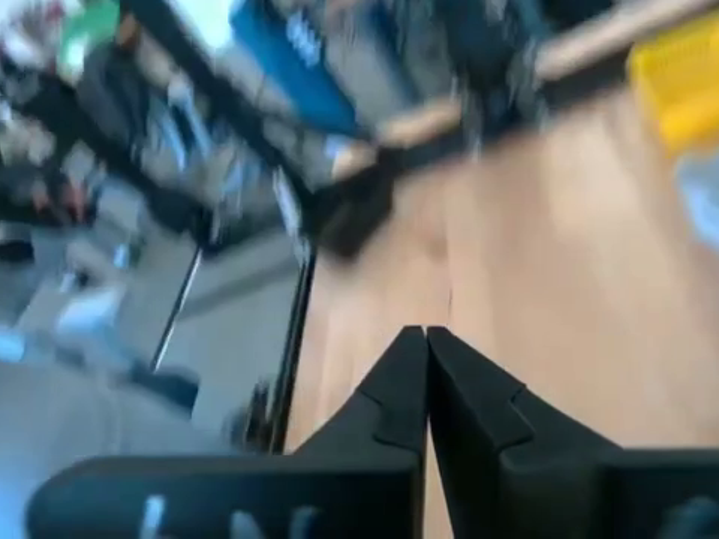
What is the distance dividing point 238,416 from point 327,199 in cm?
41.1

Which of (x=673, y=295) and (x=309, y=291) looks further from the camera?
(x=309, y=291)

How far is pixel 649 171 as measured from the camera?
56.0 centimetres

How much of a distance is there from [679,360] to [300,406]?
42.1 centimetres

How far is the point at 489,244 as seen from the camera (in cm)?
62.2

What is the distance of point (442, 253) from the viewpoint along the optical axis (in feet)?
2.157

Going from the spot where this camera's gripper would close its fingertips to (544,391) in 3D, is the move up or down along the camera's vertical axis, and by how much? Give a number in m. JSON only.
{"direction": "down", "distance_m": 0.100}

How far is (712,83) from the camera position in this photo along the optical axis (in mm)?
585

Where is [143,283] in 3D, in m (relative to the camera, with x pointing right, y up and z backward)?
(-1.315, -0.087, -3.008)

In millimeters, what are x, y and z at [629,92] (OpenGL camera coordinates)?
(378, 248, -657)

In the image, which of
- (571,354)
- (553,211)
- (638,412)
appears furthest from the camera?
(553,211)

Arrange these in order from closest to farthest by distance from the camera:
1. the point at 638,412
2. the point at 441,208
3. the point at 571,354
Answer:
the point at 638,412 < the point at 571,354 < the point at 441,208

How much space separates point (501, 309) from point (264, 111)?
469mm

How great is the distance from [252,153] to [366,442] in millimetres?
773

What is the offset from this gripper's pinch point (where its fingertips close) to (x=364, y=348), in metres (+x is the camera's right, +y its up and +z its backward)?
(-0.008, -0.082, -0.514)

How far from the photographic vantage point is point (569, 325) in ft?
1.615

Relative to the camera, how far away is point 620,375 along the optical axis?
1.426ft

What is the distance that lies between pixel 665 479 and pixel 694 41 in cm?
76.2

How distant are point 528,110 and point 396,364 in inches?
29.31

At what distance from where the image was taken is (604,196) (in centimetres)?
57.3

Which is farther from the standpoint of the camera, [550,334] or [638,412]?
[550,334]

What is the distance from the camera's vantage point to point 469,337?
547mm

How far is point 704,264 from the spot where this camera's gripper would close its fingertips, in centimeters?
47.7

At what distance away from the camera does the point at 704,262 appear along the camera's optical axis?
0.458m

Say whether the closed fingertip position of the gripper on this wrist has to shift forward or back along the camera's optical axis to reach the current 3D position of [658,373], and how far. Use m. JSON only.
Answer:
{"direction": "forward", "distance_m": 0.310}

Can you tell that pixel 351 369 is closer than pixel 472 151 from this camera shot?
Yes

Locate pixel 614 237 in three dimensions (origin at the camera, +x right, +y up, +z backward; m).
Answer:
(0.286, 0.036, -0.530)
